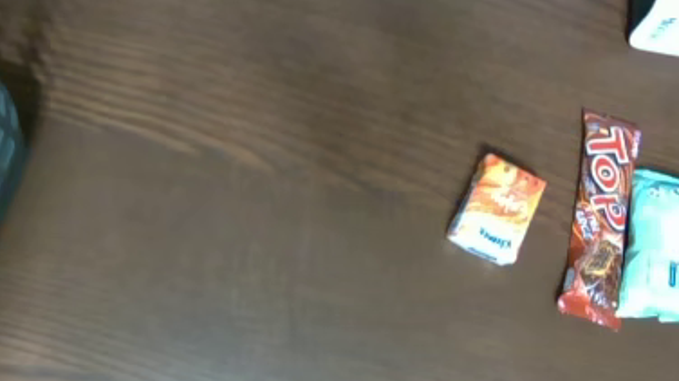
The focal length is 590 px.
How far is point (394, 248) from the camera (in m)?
0.474
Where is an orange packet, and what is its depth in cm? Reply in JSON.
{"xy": [506, 190], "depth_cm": 46.1}
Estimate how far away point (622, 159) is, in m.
0.484
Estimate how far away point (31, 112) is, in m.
0.463
